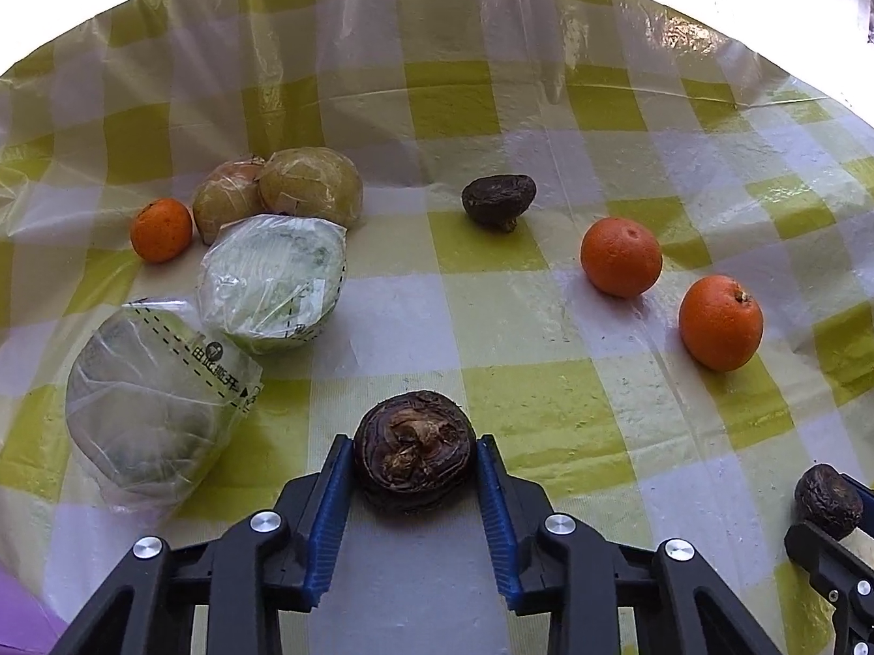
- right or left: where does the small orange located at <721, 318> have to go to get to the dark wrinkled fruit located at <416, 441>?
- left
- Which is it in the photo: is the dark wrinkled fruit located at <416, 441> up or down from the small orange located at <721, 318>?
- down
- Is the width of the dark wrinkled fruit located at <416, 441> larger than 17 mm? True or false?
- true
